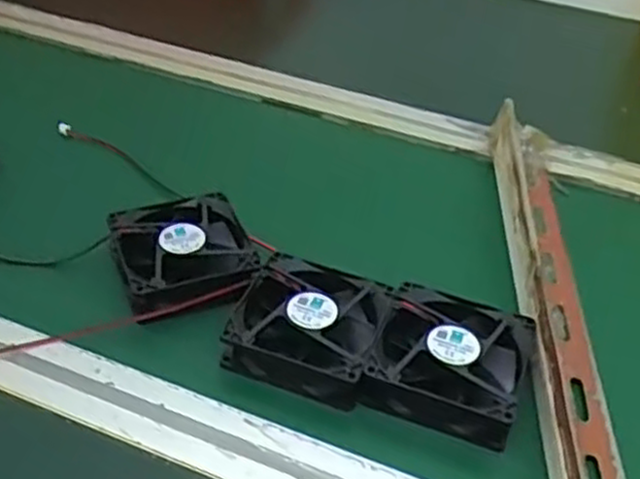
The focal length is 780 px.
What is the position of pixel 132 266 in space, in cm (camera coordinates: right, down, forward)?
(-11.4, 1.6, 46.9)

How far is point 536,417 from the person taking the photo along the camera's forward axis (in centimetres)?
42.5

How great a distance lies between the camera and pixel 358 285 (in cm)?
46.0

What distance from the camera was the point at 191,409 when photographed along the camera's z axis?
1.329 feet

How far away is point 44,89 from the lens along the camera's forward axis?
615mm

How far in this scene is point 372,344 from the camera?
0.427 meters

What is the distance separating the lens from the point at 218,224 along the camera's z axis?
50.0cm

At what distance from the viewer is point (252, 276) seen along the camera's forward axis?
1.514 feet

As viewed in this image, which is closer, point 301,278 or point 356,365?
point 356,365

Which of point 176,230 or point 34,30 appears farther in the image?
point 34,30

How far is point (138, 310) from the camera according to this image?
1.468 ft

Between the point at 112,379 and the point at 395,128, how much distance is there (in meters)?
0.325

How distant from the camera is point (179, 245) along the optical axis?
47.2 centimetres

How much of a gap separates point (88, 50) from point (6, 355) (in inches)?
13.87

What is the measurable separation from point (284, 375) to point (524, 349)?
13.5 cm

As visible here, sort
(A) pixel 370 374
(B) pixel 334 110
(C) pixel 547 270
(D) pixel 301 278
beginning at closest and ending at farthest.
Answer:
(A) pixel 370 374, (D) pixel 301 278, (C) pixel 547 270, (B) pixel 334 110

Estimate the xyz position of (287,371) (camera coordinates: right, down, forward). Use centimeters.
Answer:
(-1.7, 7.2, 42.2)

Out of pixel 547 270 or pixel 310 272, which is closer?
pixel 310 272

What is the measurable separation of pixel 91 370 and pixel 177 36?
46.8 centimetres

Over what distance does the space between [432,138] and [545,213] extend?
116 mm

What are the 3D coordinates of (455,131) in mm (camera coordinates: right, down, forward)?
(110, -88, 635)

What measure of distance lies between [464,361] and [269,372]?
0.346ft

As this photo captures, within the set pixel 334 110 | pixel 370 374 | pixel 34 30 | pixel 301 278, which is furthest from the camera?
pixel 34 30
